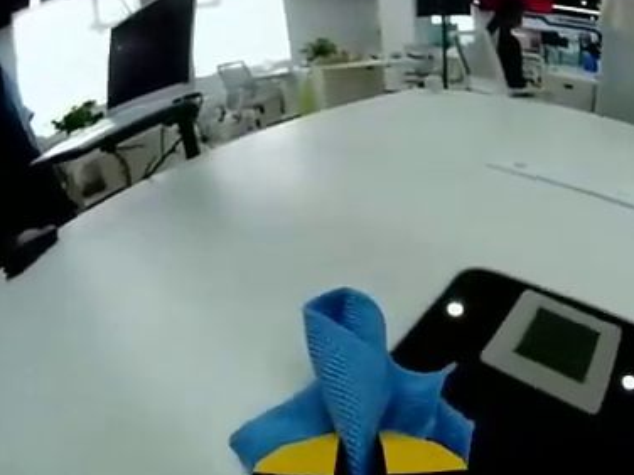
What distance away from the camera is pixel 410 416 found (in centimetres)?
11.3

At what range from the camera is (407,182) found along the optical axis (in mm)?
346

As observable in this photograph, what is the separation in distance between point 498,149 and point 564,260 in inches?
10.33

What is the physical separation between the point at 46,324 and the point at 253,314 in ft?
0.66

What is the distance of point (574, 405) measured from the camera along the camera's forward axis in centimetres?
11.0

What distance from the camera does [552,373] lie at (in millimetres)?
128

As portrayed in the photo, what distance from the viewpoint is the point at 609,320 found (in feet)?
0.47

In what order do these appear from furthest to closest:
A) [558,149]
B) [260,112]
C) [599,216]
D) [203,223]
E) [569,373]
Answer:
[260,112]
[558,149]
[203,223]
[599,216]
[569,373]

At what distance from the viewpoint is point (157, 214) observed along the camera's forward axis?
1.275 ft

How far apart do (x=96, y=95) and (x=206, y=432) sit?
447.9 centimetres

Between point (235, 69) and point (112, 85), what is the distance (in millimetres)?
3381

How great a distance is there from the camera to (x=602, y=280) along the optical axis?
0.18m

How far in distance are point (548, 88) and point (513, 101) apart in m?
1.72

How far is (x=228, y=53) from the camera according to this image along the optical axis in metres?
4.41

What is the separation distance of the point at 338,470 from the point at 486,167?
36.5cm

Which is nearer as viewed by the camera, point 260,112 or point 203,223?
point 203,223

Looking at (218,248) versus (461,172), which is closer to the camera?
(218,248)

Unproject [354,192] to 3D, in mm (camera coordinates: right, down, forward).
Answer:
(36, -43, 340)

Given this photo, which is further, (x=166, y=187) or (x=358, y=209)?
(x=166, y=187)

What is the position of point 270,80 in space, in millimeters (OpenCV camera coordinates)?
(-591, -1965, 4108)

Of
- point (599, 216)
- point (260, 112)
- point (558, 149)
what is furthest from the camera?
point (260, 112)

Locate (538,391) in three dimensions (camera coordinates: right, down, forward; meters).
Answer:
(0.096, 0.065, 0.122)

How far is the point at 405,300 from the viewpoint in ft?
0.65
